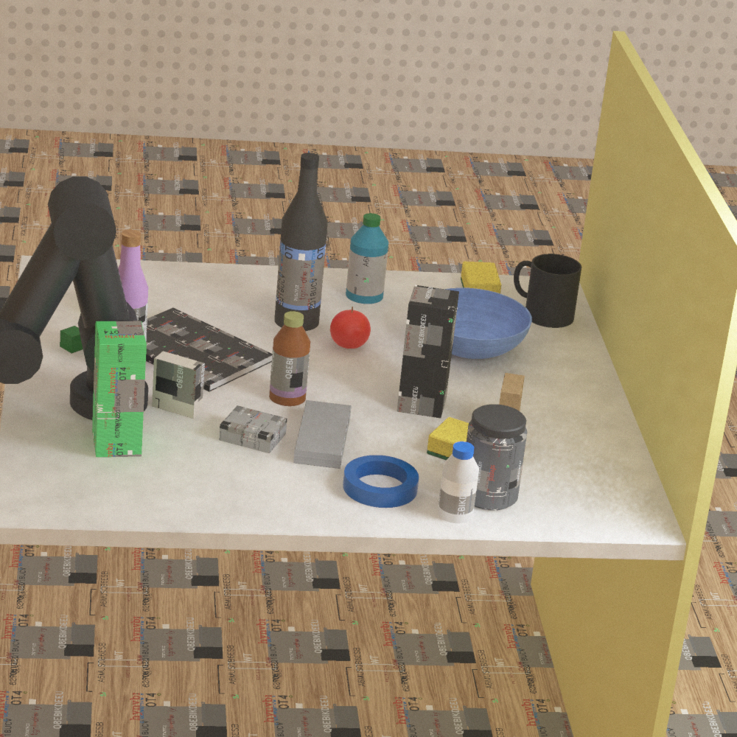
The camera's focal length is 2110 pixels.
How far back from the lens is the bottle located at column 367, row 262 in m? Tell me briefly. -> Maybe 3.62 m.
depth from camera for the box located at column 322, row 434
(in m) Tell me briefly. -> About 3.19 m.
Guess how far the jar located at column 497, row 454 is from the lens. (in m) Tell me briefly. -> That's 3.04 m.
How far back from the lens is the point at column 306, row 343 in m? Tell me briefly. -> 3.27 m, roughly.
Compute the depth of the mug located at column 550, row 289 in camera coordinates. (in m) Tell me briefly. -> 3.60 m from the camera.
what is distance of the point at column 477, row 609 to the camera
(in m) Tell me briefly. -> Close to 4.06 m.
